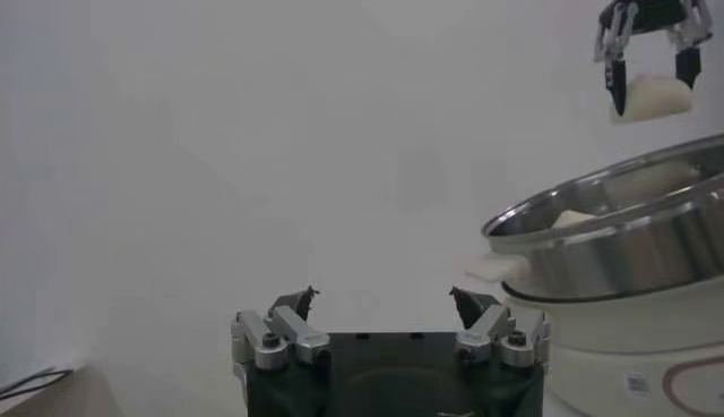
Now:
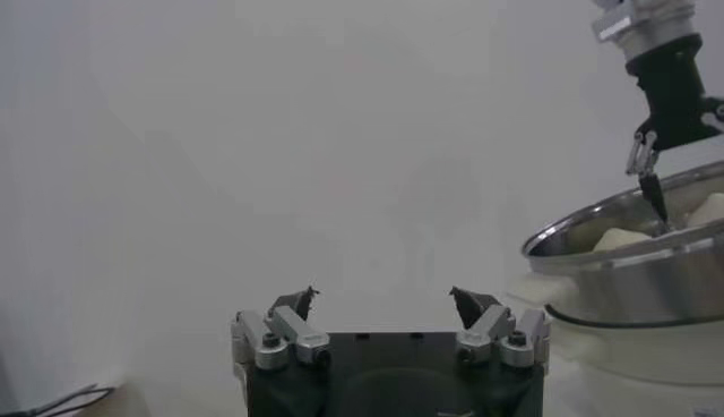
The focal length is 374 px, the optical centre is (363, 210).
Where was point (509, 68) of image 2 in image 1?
[478, 54]
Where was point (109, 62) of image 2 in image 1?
[61, 31]
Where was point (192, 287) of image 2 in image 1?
[156, 268]
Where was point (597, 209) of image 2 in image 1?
[554, 193]
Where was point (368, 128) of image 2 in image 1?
[337, 110]
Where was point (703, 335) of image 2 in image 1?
[637, 307]
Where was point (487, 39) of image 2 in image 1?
[457, 23]
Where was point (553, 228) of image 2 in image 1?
[513, 211]
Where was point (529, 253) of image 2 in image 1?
[490, 234]
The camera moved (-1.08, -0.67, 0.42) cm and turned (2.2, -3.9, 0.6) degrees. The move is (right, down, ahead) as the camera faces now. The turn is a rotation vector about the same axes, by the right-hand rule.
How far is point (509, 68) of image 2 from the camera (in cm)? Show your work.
Match in image 1: (478, 54)
Lens distortion: small
Without the rotation = (478, 54) rotated by (-2.2, 3.9, -0.6) degrees = (503, 66)
Parallax in x = 503 - 509 = -6 px, too small to triangulate
Estimated depth ≈ 72.3 cm
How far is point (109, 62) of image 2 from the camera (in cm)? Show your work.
Match in image 1: (61, 31)
Lens distortion: small
Without the rotation = (61, 31) rotated by (-2.2, 3.9, -0.6) degrees = (104, 59)
Parallax in x = 104 - 109 = -5 px, too small to triangulate
Estimated depth ≈ 61.7 cm
